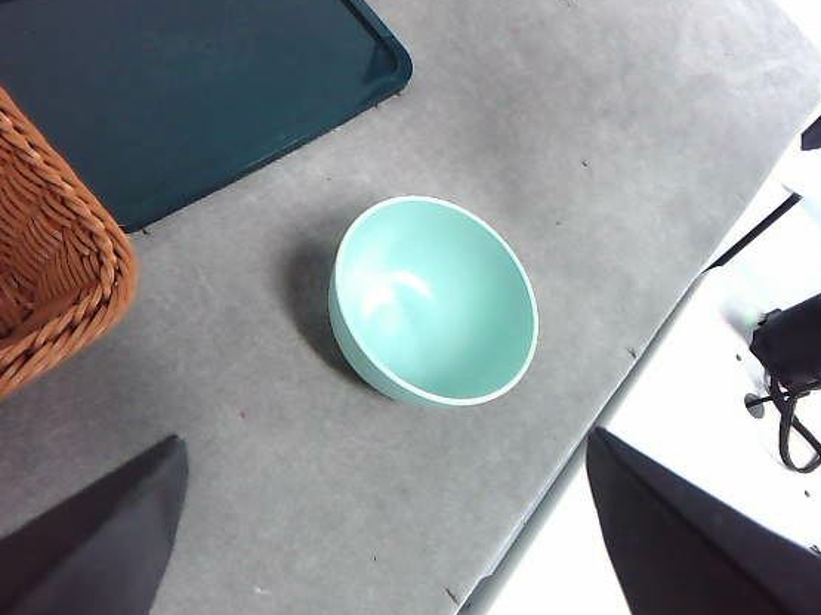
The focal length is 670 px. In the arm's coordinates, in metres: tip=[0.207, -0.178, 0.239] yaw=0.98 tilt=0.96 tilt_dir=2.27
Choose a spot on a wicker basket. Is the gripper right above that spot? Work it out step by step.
Wicker basket: pixel (21, 266)
Going straight down, the gripper lands at: (213, 597)
Gap right in the image ≈ -0.108 m
Gap up in the image ≈ 0.130 m
Image right, in the arm's axes = (cos(yaw), sin(yaw)) = (cos(0.98), sin(0.98)) = (0.557, 0.830)
Image up, in the arm's axes = (-sin(yaw), cos(yaw)) = (-0.830, 0.557)
Move = gap right × image right + gap up × image up = -0.108 × (0.557, 0.830) + 0.130 × (-0.830, 0.557) = (-0.168, -0.017) m
Target = tip + move = (0.207, -0.178) + (-0.168, -0.017) = (0.039, -0.195) m
Length of the move = √((-0.168)² + (-0.017)²) = 0.169 m
Lined up (within 0.02 m)? 0.169 ≥ 0.02, so no
